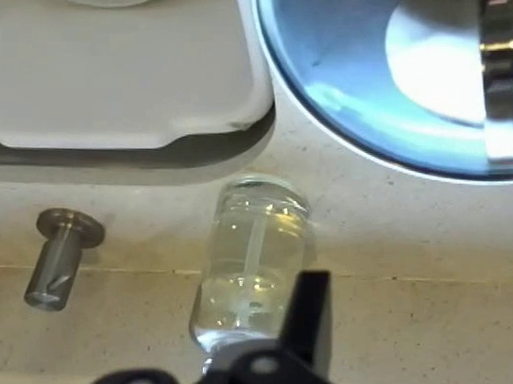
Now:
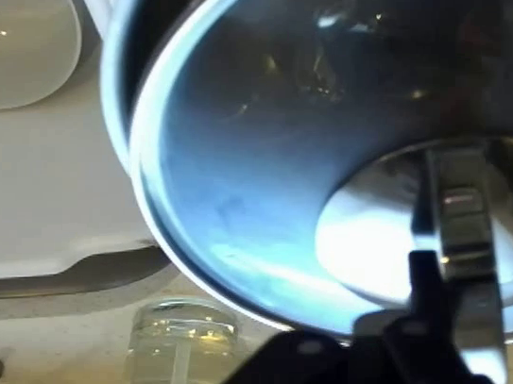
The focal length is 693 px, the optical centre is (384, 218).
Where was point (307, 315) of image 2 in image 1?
[376, 131]
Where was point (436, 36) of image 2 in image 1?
out of view
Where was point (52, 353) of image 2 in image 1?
[146, 223]
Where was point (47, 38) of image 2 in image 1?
out of view
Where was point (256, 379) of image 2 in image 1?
on the gripper
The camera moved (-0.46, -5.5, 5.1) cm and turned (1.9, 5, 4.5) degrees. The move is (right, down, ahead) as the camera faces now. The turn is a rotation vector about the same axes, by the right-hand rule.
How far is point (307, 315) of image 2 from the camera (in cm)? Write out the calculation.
In image 1: (376, 131)
Lens distortion: small
Corrected for the turn = (376, 131) rotated by (-1.9, -5, -4.5) degrees = (310, 157)
Disparity in y = 157 - 315 = -158 px
Pixels from centre = 157 - 218 = -61 px
Depth = (focal length * move down - pixels from centre * move ahead) / disparity = (693 * (-5.5) - (-61) * 5.1) / (-158) = (-3811.5 - (-311.1)) / (-158) = -3500.4 / (-158) = 22.2 cm
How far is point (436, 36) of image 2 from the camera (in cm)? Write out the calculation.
In image 1: out of view, so can't triangulate
Estimated depth: about 15.9 cm
